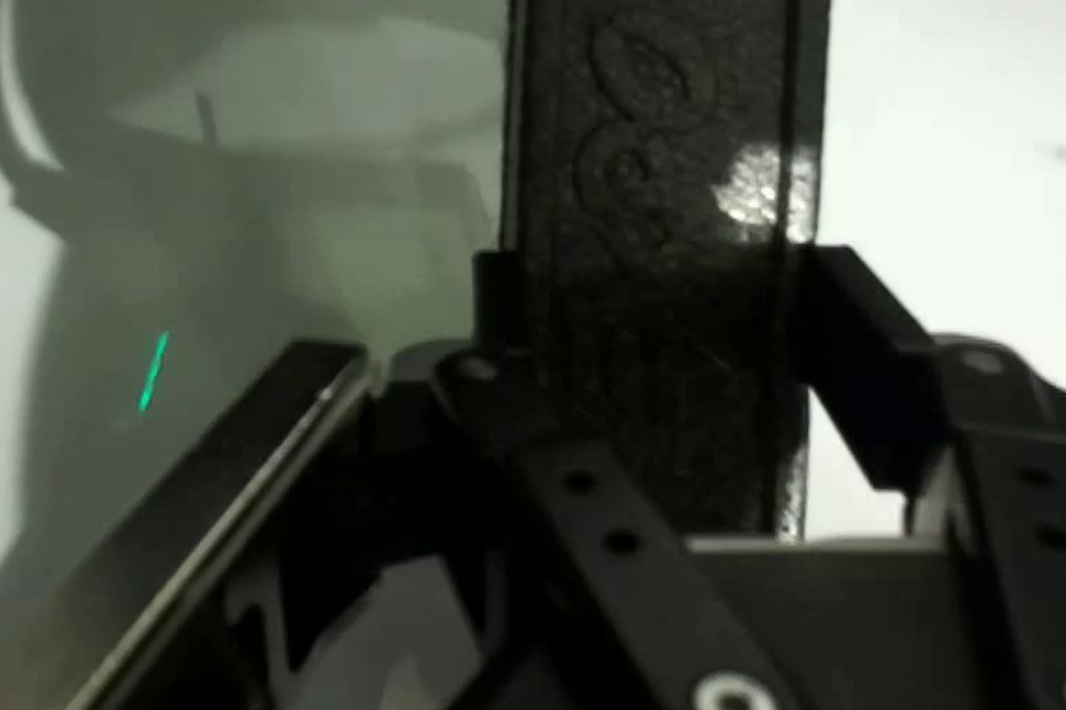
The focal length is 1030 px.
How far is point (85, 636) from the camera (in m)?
0.082
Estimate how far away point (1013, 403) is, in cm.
11.6
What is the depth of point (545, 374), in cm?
16.2
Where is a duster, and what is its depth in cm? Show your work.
Position in the image: (675, 124)
Opposite edges: (501, 184), (819, 202)
Size in the image = √((819 - 501)² + (202 - 184)²) = 319 px
Actual size ≈ 5.1 cm
Distance from the camera = focal length · actual size / size in the image = 1030 · 5.1 / 319 = 16.5 cm
